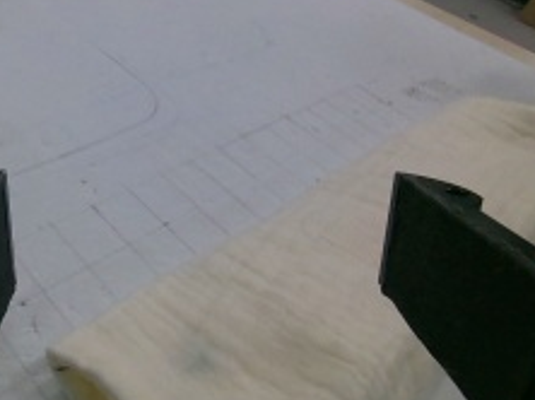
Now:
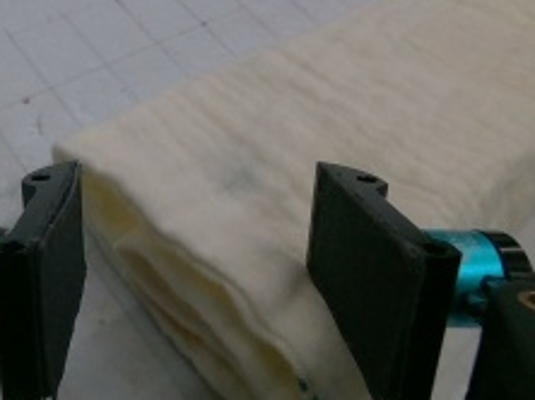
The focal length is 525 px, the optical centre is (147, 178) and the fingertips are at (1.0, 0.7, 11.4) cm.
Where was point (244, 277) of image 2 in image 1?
out of view
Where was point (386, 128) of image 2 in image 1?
[311, 311]
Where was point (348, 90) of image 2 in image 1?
[279, 281]
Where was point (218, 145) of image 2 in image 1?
[179, 336]
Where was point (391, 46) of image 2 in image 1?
[310, 243]
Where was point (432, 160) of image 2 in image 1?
[348, 335]
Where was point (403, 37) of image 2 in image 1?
[319, 234]
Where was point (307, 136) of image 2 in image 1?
[249, 321]
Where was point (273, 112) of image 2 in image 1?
[221, 303]
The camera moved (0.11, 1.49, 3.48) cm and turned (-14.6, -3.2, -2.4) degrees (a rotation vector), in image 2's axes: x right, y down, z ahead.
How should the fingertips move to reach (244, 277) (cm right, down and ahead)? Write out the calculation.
In image 1: out of view, so can't triangulate
Depth ≈ 8.8 cm
Right of the camera = (x - centre x) * depth / focal length = (244 - 147) * 8.8 / 525 = 1.6 cm
Down from the camera = (y - centre y) * depth / focal length = (277 - 178) * 8.8 / 525 = 1.7 cm
From the fingertips = (right, down, depth) - fingertips = (1.6, 1.7, 8.8) - (1.0, 0.7, 11.4) = (0.6, 1.0, -2.6) cm
Between the fingers? maybe
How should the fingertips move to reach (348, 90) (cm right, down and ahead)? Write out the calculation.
In image 1: (279, 281)
Lens distortion: small
Corrected for the turn = (279, 281) rotated by (14.6, 3.2, 2.4) degrees = (306, 152)
Disparity in y = 152 - 90 = 62 px
Pixels from centre = 152 - 178 = -26 px
Depth = (focal length * move down - pixels from centre * move ahead) / disparity = (525 * 1.49 - (-26) * 3.48) / 62 = (782.25 - (-90.48)) / 62 = 872.73 / 62 = 14.1 cm
Right of the camera = (x - centre x) * depth / focal length = (348 - 147) * 14.1 / 525 = 5.4 cm
Down from the camera = (y - centre y) * depth / focal length = (90 - 178) * 14.1 / 525 = -2.4 cm
From the fingertips = (right, down, depth) - fingertips = (5.4, -2.4, 14.1) - (1.0, 0.7, 11.4) = (4.4, -3.1, 2.7) cm
Between the fingers? no
